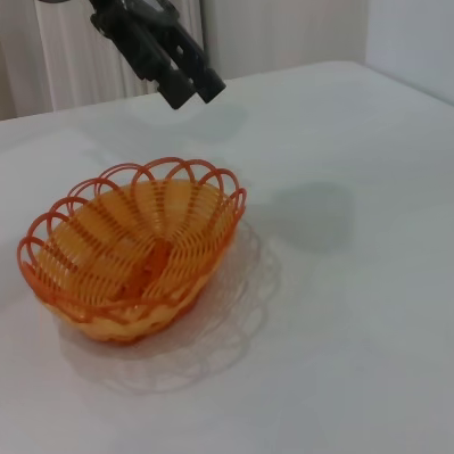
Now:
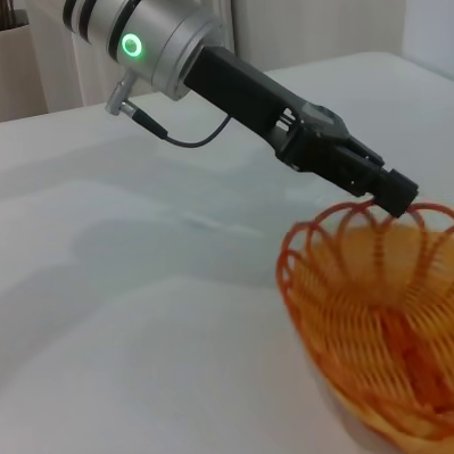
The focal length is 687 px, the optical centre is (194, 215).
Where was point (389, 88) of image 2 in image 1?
[353, 95]
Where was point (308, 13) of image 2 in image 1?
[277, 24]
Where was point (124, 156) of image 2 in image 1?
[95, 158]
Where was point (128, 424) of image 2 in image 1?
[97, 412]
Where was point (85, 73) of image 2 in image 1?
[56, 81]
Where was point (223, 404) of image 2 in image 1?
[190, 392]
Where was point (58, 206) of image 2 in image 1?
[29, 206]
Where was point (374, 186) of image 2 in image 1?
moved
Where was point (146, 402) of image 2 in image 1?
[115, 391]
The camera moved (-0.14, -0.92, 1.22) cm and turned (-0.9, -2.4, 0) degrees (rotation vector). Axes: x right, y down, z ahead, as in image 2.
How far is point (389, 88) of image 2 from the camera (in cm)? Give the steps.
Same point in image 1: (353, 95)
Lens distortion: small
With the camera's turn undone = (353, 95) rotated by (0.9, 2.4, 0) degrees = (384, 82)
Parallax in y = 82 - 88 = -6 px, too small to triangulate
Depth ≈ 72.8 cm
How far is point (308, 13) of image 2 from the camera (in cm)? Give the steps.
Same point in image 1: (277, 24)
Lens distortion: small
With the camera's turn undone = (277, 24) rotated by (0.9, 2.4, 0) degrees = (307, 11)
Parallax in y = 11 - 13 = -2 px, too small to triangulate
Depth ≈ 155.9 cm
